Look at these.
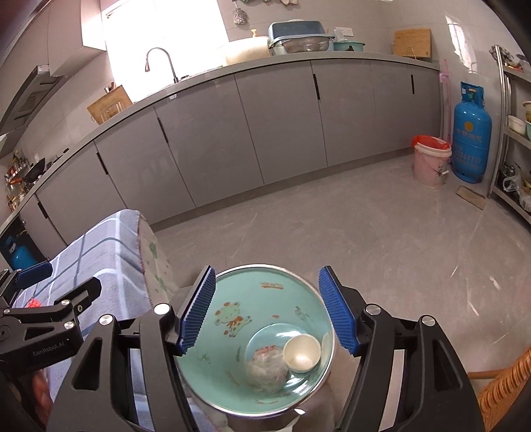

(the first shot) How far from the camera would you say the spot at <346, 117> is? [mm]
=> 1026 mm
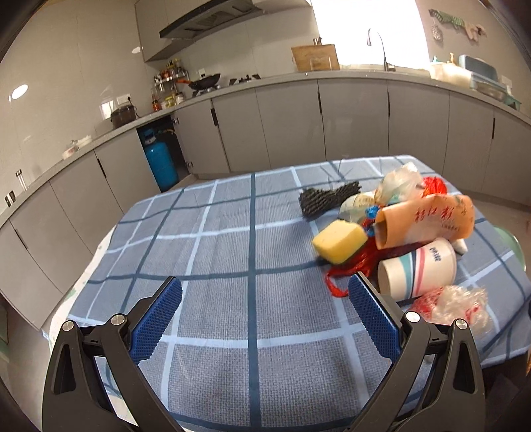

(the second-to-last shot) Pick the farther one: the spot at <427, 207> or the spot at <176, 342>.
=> The spot at <427, 207>
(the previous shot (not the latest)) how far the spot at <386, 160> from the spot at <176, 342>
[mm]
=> 1572 mm
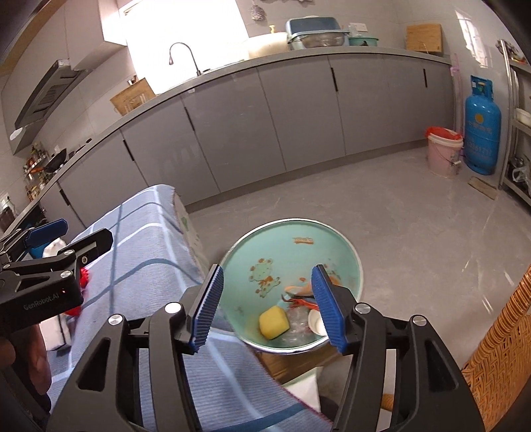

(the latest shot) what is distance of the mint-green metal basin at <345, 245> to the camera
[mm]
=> 282 mm
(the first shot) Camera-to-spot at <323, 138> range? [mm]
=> 1084 mm
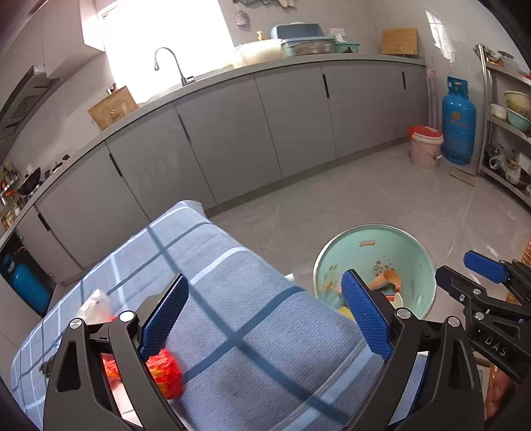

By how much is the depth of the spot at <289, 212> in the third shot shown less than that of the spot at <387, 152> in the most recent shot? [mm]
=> 281 mm
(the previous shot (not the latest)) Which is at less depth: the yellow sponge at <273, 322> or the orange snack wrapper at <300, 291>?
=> The yellow sponge
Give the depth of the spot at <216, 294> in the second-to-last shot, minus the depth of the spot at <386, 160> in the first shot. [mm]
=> -1155 mm
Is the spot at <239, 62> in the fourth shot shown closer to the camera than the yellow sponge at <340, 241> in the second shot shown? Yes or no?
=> No
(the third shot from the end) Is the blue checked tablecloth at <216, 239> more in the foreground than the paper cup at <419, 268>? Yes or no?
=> No
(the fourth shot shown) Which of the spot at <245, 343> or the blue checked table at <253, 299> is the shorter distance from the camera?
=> The spot at <245, 343>
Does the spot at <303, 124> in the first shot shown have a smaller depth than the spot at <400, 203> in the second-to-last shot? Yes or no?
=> No
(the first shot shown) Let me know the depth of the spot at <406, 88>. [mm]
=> 938 mm
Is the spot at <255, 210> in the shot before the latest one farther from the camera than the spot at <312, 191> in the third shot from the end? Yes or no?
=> Yes
